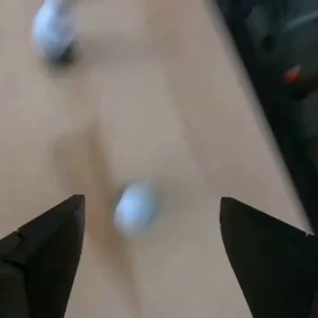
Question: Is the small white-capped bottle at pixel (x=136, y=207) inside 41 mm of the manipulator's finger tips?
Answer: yes

